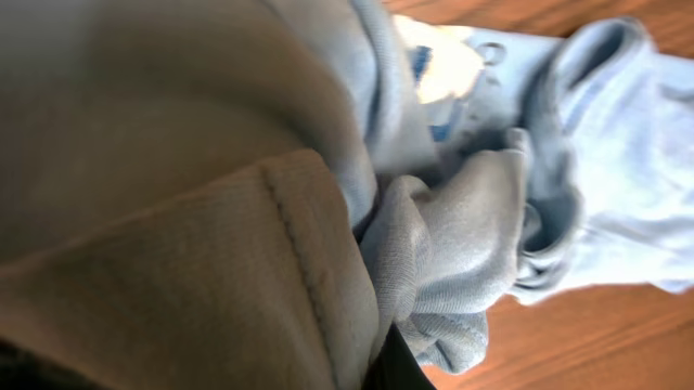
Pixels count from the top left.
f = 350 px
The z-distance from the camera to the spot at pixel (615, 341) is thirty-one centimetres.
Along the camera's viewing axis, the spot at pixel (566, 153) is nineteen centimetres out.
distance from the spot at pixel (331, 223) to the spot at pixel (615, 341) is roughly thirty-five centimetres
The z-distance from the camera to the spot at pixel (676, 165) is twenty-one centimetres.
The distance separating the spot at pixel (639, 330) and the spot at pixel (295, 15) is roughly thirty-seven centimetres.
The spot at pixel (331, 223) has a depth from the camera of nine centimetres.
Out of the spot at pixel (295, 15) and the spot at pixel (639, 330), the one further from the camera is the spot at pixel (639, 330).
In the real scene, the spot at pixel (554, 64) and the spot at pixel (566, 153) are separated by five centimetres, point to point.
